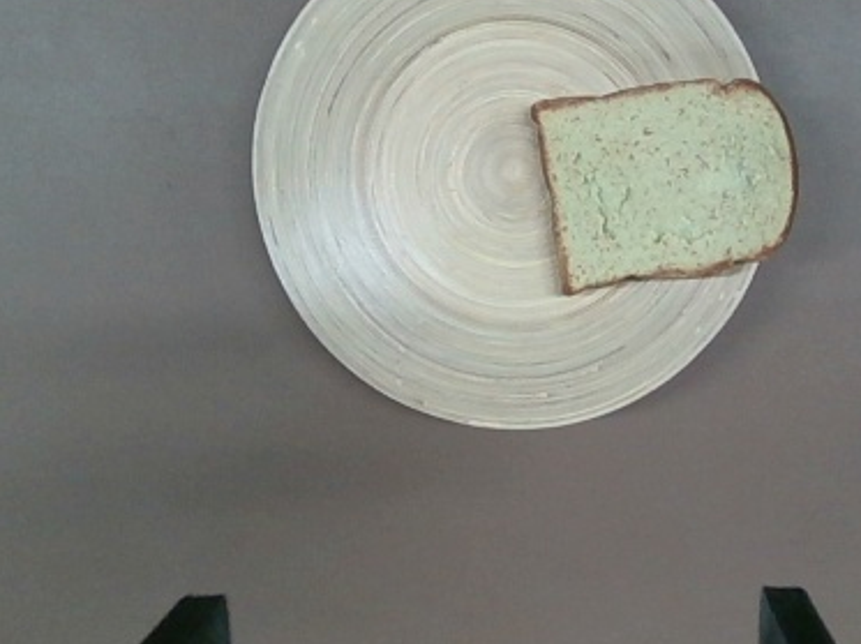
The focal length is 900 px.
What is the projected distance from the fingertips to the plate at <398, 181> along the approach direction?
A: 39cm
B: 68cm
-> A
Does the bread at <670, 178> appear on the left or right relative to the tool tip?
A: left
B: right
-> B
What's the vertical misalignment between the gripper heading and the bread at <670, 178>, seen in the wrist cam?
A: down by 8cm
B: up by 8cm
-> B
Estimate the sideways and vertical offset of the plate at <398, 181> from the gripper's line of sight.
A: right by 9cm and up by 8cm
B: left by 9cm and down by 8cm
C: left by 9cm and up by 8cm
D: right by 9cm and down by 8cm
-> C
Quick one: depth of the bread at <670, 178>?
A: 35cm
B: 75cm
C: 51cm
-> C
